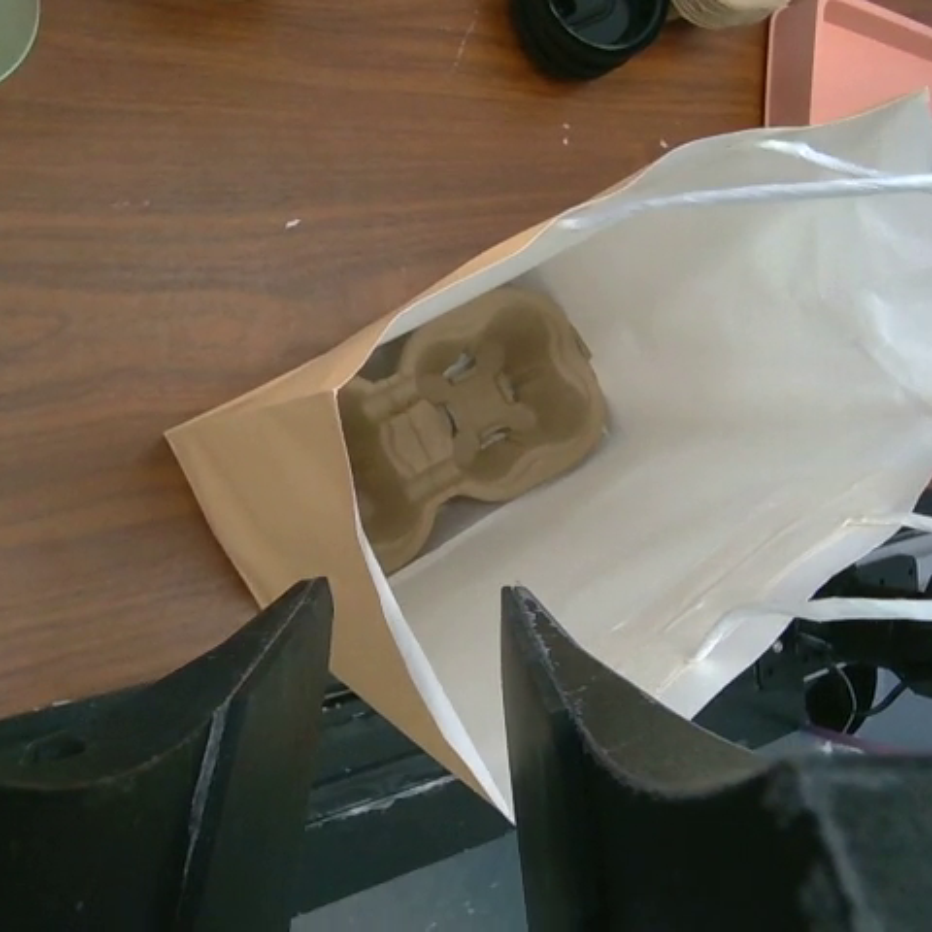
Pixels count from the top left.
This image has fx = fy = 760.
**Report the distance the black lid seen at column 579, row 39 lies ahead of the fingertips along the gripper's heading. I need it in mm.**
395

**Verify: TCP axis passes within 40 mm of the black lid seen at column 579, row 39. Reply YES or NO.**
NO

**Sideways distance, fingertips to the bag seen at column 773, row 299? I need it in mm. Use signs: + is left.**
-135

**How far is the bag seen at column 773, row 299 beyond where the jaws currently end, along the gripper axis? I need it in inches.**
6.6

